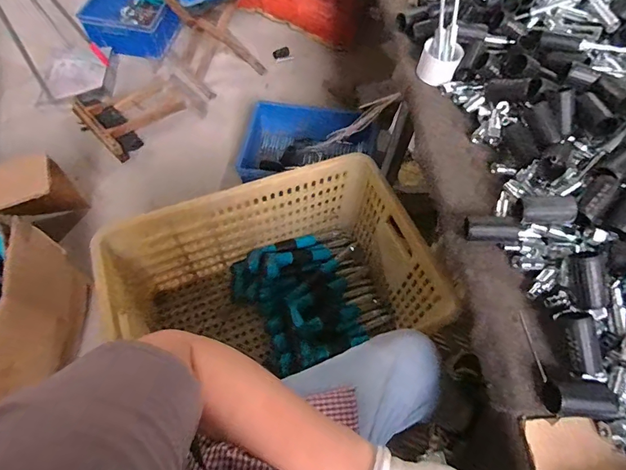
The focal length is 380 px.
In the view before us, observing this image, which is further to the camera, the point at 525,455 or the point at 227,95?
the point at 227,95

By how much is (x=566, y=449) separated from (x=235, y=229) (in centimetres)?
74.3

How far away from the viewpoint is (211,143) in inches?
54.38

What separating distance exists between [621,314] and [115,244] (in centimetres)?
83.0

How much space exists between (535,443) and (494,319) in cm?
13.6

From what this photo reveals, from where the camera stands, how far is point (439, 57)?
0.644 m

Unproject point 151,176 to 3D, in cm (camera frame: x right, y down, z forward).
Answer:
(-55.3, -19.9, 131.2)

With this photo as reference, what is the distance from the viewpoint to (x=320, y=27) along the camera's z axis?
156.0cm

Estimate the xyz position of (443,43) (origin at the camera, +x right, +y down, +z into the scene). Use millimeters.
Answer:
(218, -319, 639)

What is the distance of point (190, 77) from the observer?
55.12 inches

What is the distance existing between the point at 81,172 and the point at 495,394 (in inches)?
49.31

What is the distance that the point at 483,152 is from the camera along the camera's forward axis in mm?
593

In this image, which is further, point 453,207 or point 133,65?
point 133,65

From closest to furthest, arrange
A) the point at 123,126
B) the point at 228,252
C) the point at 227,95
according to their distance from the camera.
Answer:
the point at 228,252 < the point at 123,126 < the point at 227,95

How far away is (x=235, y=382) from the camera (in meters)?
0.347

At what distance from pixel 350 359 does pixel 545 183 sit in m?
0.368

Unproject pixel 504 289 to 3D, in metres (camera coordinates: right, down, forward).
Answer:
(0.245, 0.070, 0.493)

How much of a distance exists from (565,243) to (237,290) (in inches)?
29.56

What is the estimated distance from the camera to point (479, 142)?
59.5cm

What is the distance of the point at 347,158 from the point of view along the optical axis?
2.961ft

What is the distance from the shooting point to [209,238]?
93.0cm

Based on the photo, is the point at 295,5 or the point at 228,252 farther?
the point at 295,5

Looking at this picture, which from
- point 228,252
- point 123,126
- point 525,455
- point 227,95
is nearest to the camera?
point 525,455
